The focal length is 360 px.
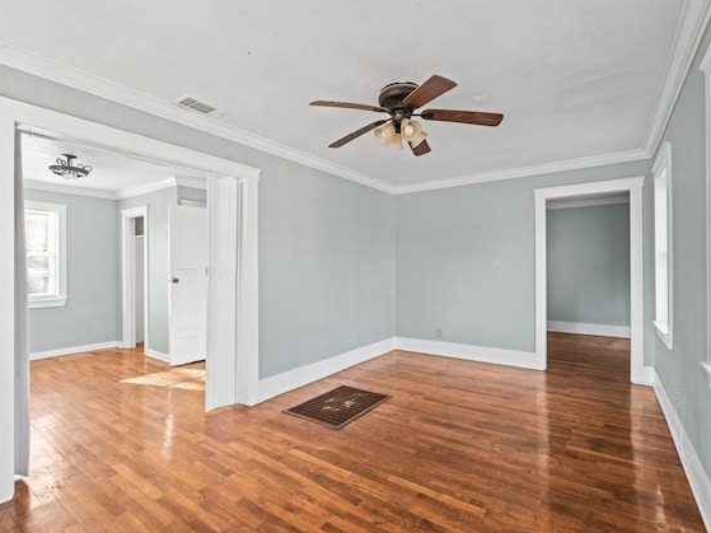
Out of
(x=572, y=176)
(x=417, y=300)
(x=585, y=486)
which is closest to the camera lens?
(x=585, y=486)

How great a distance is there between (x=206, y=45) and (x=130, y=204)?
15.7 feet

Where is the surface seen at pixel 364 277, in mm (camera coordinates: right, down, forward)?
(128, 164, 5155)

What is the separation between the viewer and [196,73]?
240 centimetres

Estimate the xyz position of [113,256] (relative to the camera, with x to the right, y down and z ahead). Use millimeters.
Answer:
(-4069, -170, 6161)

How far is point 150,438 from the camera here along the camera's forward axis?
9.27 feet

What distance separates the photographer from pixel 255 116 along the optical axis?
3064 mm

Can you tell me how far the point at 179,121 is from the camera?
296 centimetres

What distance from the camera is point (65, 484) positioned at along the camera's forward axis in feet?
7.35

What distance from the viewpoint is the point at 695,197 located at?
6.57 ft

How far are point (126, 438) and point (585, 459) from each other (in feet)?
10.9

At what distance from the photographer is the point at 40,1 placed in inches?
69.3

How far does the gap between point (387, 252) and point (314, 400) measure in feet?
8.93

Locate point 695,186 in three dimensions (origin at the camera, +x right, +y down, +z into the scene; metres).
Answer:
(1.90, -0.45, 2.00)

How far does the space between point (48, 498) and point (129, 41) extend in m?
2.65

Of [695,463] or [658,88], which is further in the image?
[658,88]

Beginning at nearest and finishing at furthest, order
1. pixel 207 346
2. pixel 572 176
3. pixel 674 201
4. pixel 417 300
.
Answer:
pixel 674 201 < pixel 207 346 < pixel 572 176 < pixel 417 300

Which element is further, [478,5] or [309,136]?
[309,136]

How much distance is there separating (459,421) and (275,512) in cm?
171

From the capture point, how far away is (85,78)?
239 cm

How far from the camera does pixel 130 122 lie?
2674 millimetres

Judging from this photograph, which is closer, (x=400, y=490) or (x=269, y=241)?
(x=400, y=490)

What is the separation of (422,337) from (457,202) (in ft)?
6.78
